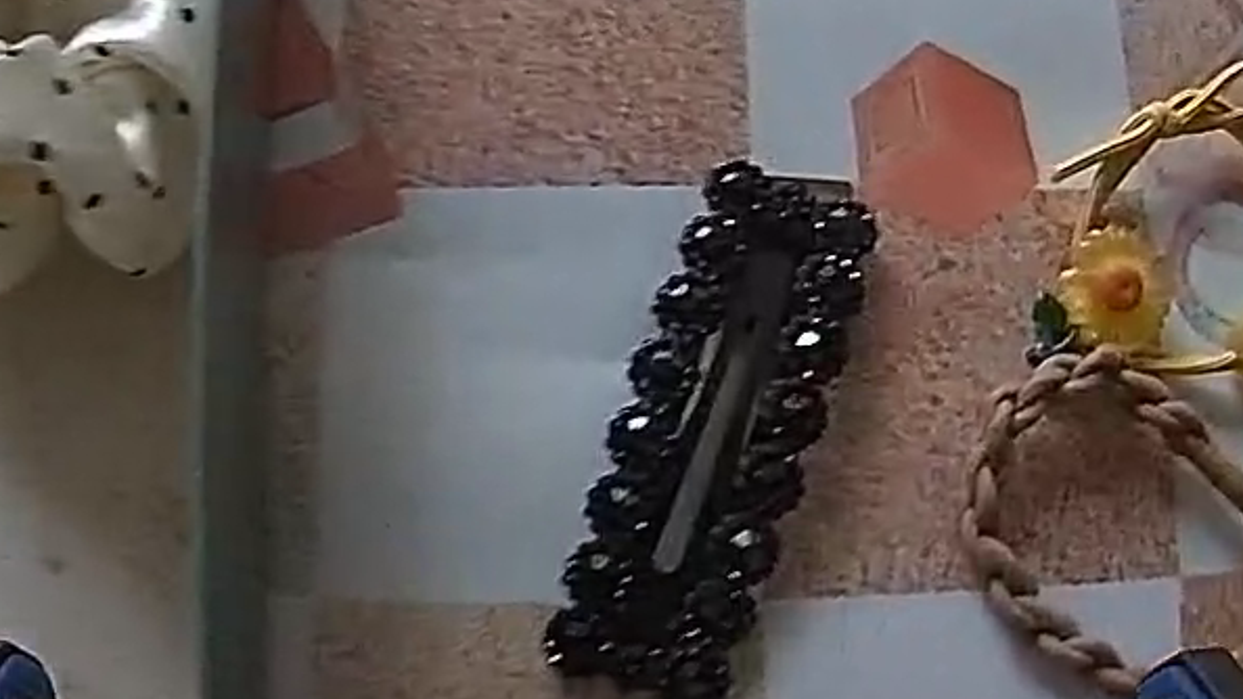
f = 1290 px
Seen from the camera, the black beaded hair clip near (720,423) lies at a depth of 18.4 centimetres.
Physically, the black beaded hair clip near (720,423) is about 7.9 centimetres in length.
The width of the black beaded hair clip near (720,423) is 2.6 centimetres.
